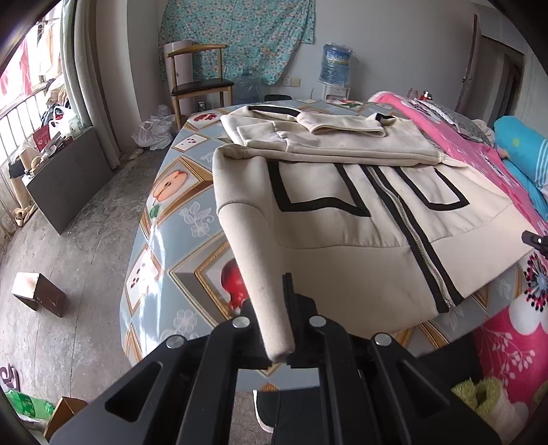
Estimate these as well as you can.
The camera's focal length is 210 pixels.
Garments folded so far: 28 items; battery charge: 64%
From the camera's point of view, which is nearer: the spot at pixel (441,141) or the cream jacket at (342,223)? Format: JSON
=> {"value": "cream jacket at (342,223)"}
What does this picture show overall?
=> A cream garment with black trim is spread out on a patterned surface in a room, with a wooden chair behind it and a dark gripper in the foreground.
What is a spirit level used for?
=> A spirit level is used to check whether a surface is perfectly horizontal or vertical.
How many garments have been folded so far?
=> So far, 28 items have been folded.
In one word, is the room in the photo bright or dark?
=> Bright
